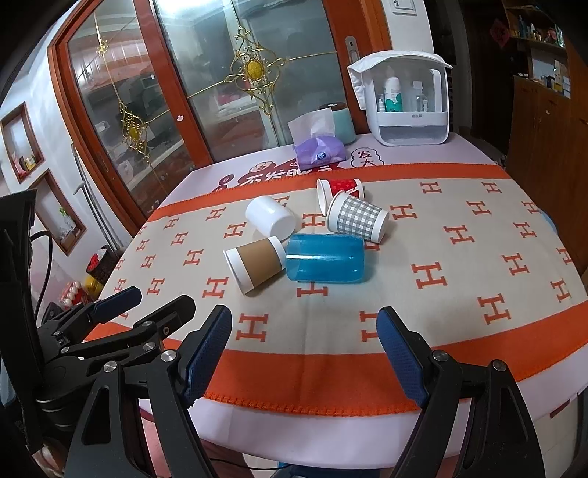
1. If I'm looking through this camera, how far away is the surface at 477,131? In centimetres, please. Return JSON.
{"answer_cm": 195.2}
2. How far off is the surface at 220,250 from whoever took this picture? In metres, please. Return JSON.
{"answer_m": 0.447}
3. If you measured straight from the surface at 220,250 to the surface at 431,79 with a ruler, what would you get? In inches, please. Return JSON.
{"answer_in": 29.5}
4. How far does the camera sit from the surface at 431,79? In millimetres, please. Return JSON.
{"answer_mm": 434}
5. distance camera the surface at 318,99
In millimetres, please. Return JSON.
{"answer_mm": 707}
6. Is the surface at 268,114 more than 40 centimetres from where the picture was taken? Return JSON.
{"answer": true}
